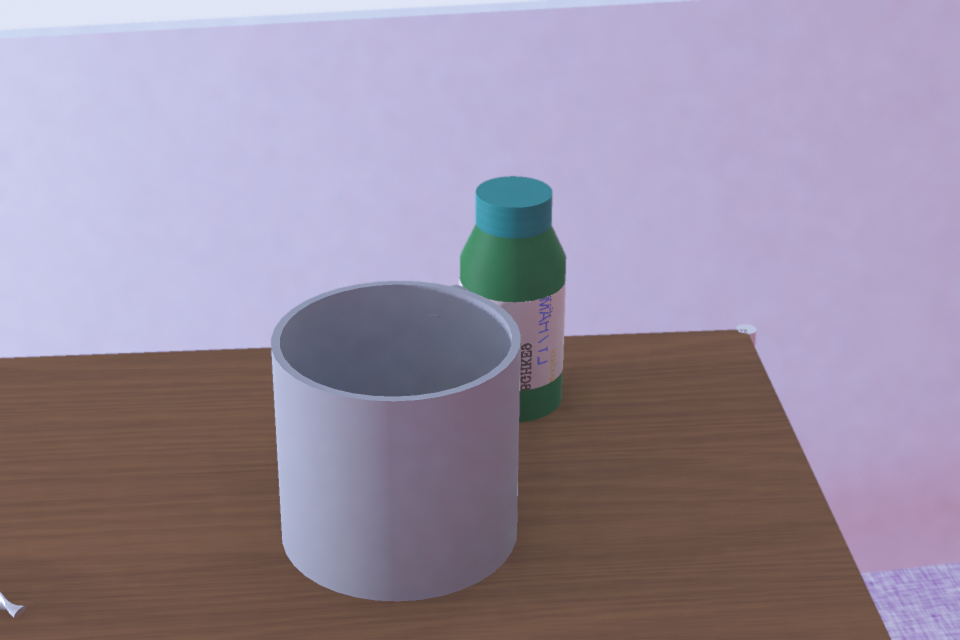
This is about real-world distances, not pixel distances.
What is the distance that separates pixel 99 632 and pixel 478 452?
14.1cm

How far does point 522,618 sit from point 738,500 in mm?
110

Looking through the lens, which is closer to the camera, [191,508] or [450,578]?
[450,578]

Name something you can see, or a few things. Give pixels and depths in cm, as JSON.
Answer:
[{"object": "mug", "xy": [398, 458], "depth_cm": 58.1}]

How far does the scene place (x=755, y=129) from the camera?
4.723ft

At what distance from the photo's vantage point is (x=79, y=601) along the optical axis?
60.8cm

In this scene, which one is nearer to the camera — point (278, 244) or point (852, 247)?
point (278, 244)

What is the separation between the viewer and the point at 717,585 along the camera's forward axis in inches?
24.33

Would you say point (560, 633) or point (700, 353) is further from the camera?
point (700, 353)

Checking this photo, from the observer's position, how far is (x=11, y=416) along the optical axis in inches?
28.15

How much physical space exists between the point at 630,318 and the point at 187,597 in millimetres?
925

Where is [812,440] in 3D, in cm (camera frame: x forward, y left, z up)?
(159.8, -30.1, -10.9)

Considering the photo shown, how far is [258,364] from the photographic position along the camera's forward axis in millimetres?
754

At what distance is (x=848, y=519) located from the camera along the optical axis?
1.649 meters

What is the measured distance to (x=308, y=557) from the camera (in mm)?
616

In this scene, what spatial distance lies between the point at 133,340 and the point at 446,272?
259 mm

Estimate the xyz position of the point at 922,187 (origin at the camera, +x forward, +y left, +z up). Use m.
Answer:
(1.495, -0.374, 0.112)

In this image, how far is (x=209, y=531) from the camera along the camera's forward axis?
645 mm
